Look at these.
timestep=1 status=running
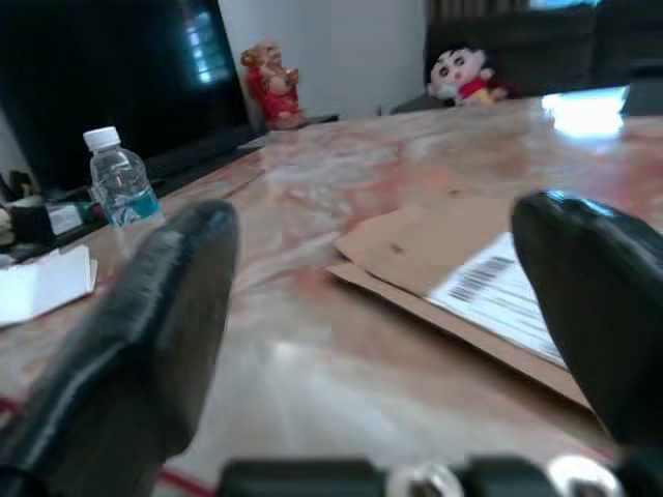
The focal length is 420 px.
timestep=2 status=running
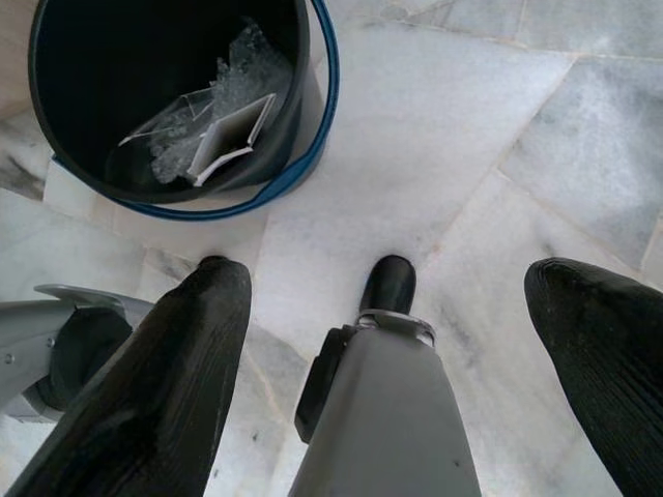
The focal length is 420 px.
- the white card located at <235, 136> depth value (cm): 42.3
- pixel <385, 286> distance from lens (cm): 59.0
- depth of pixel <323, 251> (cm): 64.5
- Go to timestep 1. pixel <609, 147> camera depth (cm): 45.8
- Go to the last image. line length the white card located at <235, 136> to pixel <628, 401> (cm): 40.8
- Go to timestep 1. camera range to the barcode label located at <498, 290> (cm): 22.2
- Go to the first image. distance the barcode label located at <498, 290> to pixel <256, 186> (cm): 39.3
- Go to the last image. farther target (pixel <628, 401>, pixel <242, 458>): pixel <242, 458>
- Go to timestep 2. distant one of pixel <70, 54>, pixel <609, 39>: pixel <609, 39>
